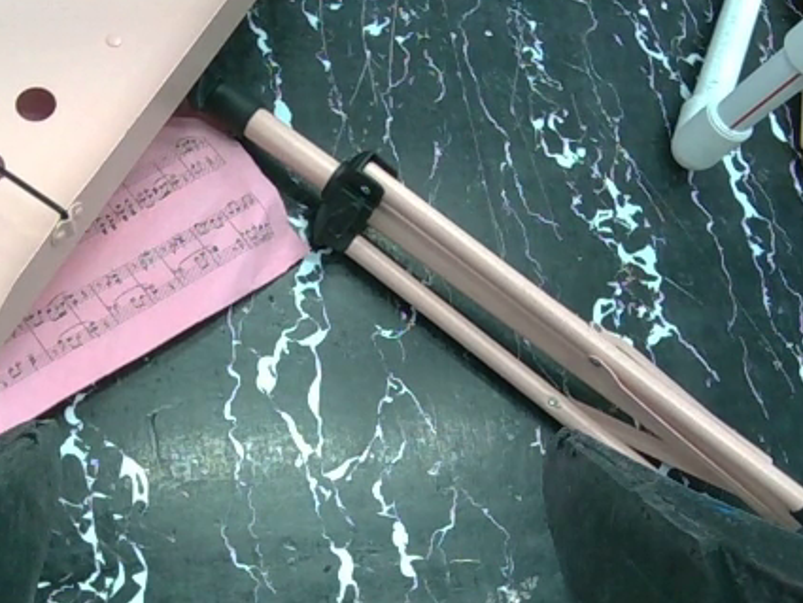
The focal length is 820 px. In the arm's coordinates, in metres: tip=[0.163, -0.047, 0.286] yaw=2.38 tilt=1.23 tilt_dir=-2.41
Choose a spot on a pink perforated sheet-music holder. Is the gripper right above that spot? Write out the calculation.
Pink perforated sheet-music holder: at (29, 2)
Spot straight below the gripper: (175, 564)
Gap right in the image ~ -0.098 m
Gap up in the image ~ 0.277 m
Image right, in the arm's axes = (cos(yaw), sin(yaw)) = (cos(2.38), sin(2.38)) = (-0.724, 0.690)
Image up, in the arm's axes = (-sin(yaw), cos(yaw)) = (-0.690, -0.724)
Move = gap right * image right + gap up * image up = -0.098 * (-0.724, 0.690) + 0.277 * (-0.690, -0.724) = (-0.120, -0.268) m
Target = tip + move = (0.163, -0.047) + (-0.120, -0.268) = (0.043, -0.315) m
Length of the move = sqrt((-0.120)**2 + (-0.268)**2) = 0.294 m
Lined up (within 0.02 m)? 0.294 >= 0.02, so no
